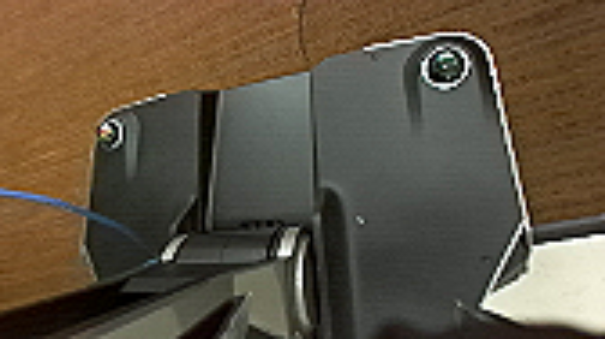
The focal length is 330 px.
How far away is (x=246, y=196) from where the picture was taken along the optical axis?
1.625ft

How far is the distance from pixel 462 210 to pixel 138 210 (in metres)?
0.481

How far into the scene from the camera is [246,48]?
0.783 meters

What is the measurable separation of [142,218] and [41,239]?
2.282ft

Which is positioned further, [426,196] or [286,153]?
[286,153]

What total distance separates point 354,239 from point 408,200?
8.3 centimetres

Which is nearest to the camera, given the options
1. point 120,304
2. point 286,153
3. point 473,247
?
point 120,304

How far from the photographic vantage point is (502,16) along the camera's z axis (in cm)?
59.7

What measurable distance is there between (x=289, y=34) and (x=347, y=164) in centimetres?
44.9

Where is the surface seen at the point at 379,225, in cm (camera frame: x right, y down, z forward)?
(9.7, 7.0, 40.4)

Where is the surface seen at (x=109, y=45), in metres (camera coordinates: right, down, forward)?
(-0.551, -0.358, 0.934)

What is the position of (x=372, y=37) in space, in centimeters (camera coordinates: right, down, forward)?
(14.6, -27.1, 67.0)

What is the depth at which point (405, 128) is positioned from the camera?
41.8 cm

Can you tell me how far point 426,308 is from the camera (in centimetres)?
37.9

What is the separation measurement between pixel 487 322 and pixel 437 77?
1.195ft

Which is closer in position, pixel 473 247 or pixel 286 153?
pixel 473 247

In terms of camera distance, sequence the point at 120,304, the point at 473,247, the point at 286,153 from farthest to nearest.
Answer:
1. the point at 286,153
2. the point at 473,247
3. the point at 120,304

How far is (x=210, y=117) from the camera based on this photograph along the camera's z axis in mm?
546

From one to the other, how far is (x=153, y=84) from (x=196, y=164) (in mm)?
488

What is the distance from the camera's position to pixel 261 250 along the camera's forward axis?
0.345m

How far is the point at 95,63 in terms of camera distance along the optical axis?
0.951 meters

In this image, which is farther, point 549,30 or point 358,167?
point 549,30

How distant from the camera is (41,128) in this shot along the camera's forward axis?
101.0 centimetres
